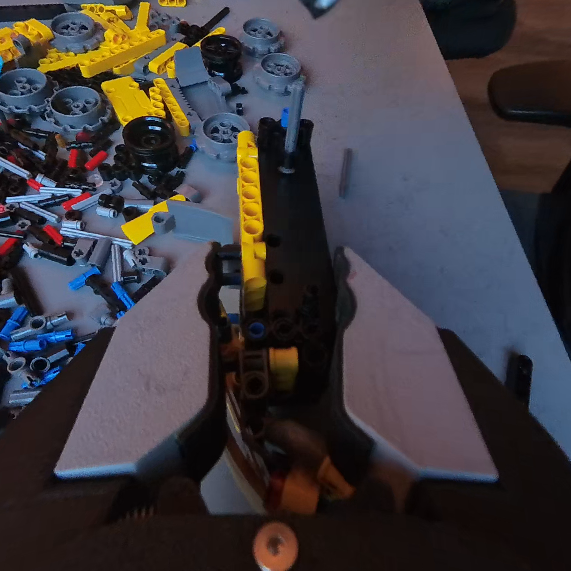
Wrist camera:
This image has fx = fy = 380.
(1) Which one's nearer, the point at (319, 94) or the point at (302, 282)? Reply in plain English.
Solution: Of the point at (319, 94) and the point at (302, 282), the camera is closer to the point at (302, 282).
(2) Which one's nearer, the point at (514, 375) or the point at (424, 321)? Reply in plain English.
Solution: Of the point at (514, 375) and the point at (424, 321), the camera is closer to the point at (424, 321).
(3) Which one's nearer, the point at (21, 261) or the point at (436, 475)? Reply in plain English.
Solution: Of the point at (21, 261) and the point at (436, 475), the camera is closer to the point at (436, 475).
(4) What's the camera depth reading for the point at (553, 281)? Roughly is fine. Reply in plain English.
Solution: The photo places the point at (553, 281) at a depth of 31 centimeters.
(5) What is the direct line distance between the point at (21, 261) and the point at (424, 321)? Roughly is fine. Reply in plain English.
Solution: The estimated distance from the point at (424, 321) to the point at (21, 261) is 20 centimeters.
